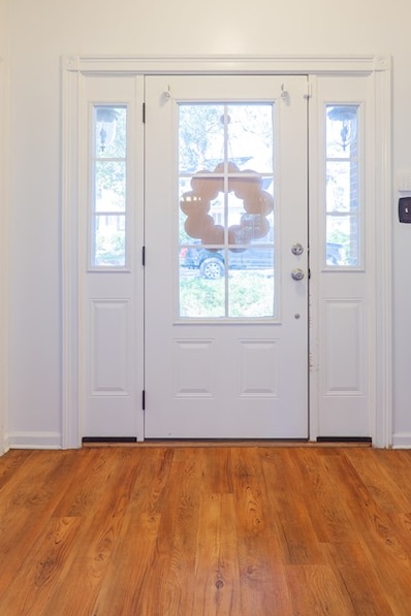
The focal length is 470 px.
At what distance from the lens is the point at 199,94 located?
2572 millimetres

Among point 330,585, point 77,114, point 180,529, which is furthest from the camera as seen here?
point 77,114

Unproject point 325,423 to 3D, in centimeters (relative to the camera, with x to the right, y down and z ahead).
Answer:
(71, 65, 286)

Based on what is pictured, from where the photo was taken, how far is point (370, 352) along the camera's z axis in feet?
9.11

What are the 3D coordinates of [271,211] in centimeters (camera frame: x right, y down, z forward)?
(39, -58, 269)

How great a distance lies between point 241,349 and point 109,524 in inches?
44.4

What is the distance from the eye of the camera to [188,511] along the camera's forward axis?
7.39 ft

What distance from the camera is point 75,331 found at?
278 centimetres

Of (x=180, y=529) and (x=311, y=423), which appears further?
(x=311, y=423)

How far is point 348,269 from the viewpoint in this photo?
2.73 metres

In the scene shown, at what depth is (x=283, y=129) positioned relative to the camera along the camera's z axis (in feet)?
8.54

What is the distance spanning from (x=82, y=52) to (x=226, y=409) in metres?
2.26

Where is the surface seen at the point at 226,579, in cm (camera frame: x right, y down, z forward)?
(8, 95, 184)

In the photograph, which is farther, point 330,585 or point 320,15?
point 320,15

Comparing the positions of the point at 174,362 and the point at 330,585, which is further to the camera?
the point at 174,362

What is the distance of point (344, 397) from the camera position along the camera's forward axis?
2837 millimetres

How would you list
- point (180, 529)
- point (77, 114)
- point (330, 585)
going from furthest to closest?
point (77, 114) > point (180, 529) > point (330, 585)

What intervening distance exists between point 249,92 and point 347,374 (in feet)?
5.74

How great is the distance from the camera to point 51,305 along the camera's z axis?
9.10 feet

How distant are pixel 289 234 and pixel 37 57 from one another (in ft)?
5.93

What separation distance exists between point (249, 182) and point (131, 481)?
1722 mm

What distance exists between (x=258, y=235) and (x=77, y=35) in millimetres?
1577

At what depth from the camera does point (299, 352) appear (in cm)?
281
